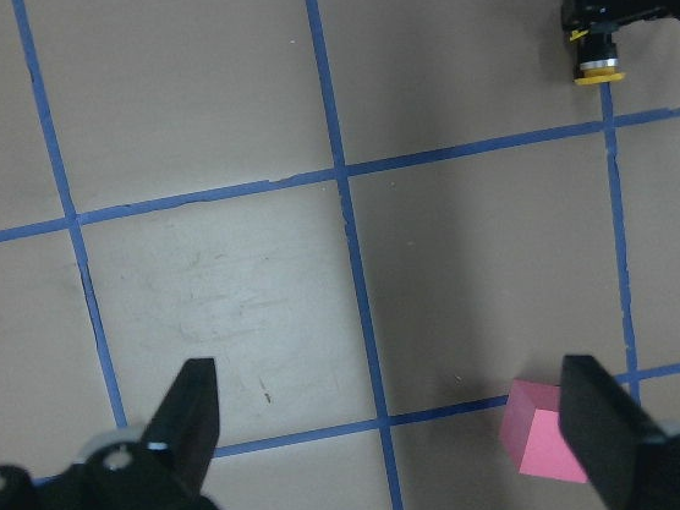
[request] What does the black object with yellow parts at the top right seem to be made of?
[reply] It seems to be made of plastic, perhaps with some metal parts.
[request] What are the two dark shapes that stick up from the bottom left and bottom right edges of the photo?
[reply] They appear to be the fingers of the gripper that the camera is mounted on.
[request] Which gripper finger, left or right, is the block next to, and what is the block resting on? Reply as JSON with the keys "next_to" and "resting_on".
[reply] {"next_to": "right gripper finger", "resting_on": "pale surface with blue grid lines"}
[request] Need depth of the spot at (597, 65) from the camera. [centimetres]
[reply] Roughly 45.8 centimetres.
